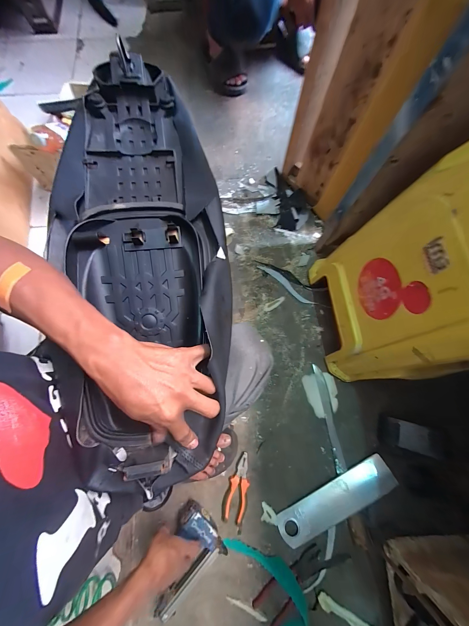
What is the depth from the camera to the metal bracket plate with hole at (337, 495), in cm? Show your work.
Edges: (281, 536), (389, 469)
Actual size across the view ≈ 31.7 cm
Size in the image = √((389 − 281)² + (536 − 469)²) = 127 px
Focal length ≈ 230 px
Depth = focal length × actual size / size in the image = 230 × 31.7 / 127 = 57.4 cm
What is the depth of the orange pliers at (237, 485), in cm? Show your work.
Edges: (246, 451), (235, 524)
Actual size across the view ≈ 18.8 cm
Size in the image = √((246 − 235)² + (524 − 451)²) = 74 px
Depth = focal length × actual size / size in the image = 230 × 18.8 / 74 = 58.4 cm
